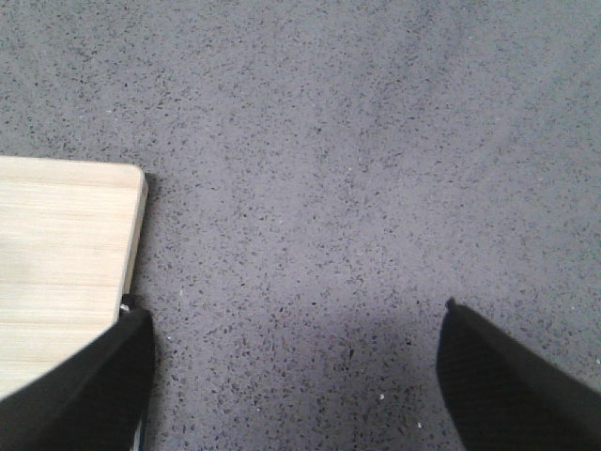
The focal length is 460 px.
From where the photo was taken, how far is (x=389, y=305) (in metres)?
0.28

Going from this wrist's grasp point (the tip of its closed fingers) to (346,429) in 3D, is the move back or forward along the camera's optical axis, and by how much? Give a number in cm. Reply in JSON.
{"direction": "forward", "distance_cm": 13.2}

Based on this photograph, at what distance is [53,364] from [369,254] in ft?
0.62

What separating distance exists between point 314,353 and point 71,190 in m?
0.17

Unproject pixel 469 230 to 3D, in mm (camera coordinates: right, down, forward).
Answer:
(114, 11, 318)

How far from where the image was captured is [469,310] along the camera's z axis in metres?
0.11

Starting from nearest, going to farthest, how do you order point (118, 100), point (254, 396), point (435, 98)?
point (254, 396) → point (118, 100) → point (435, 98)

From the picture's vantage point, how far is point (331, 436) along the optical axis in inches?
9.72

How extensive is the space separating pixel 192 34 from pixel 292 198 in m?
0.17

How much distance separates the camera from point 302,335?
0.885 feet

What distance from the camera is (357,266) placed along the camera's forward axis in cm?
29.5

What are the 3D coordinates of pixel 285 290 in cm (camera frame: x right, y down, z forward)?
(-1.1, 4.6, 28.2)

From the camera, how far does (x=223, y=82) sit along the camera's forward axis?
0.35 meters

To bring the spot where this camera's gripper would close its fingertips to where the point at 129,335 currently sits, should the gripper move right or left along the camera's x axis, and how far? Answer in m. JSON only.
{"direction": "left", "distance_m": 0.037}

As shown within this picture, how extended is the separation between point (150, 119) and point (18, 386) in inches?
7.33

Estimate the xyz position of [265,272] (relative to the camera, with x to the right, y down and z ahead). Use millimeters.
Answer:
(-24, 35, 286)

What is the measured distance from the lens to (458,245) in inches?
12.25

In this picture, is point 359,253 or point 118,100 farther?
point 118,100

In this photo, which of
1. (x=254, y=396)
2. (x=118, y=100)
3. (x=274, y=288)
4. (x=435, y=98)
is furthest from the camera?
(x=435, y=98)

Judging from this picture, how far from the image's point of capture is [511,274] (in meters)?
0.30

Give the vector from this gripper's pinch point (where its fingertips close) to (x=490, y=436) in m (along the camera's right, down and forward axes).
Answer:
(0.035, 0.011, -0.028)

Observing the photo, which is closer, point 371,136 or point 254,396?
point 254,396

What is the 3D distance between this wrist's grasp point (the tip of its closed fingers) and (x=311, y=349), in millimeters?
156

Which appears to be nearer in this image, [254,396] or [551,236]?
[254,396]

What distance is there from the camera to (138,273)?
27.5 centimetres

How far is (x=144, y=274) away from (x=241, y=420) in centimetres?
10.1

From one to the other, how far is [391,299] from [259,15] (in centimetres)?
26.3
